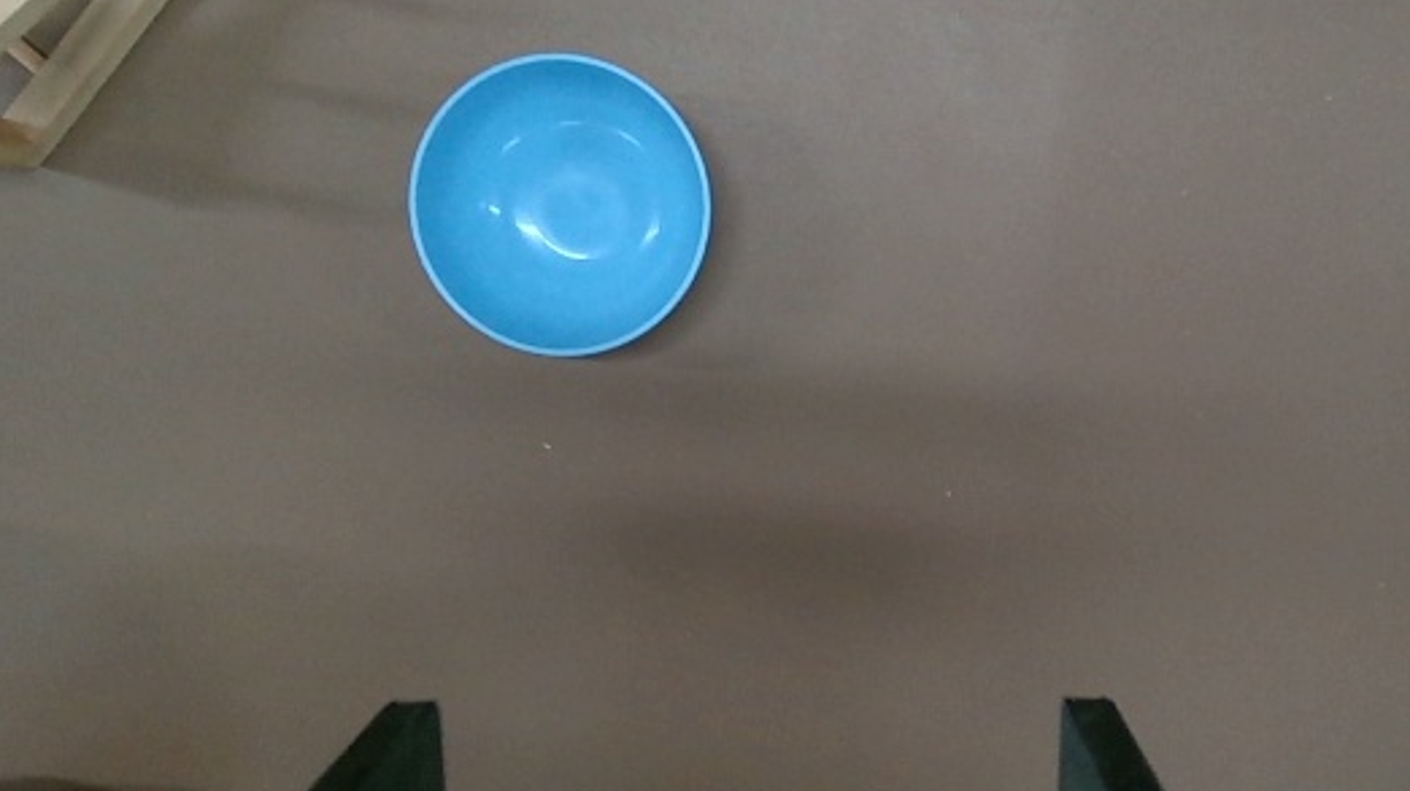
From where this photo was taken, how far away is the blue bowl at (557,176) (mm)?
503
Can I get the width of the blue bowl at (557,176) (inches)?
5.3
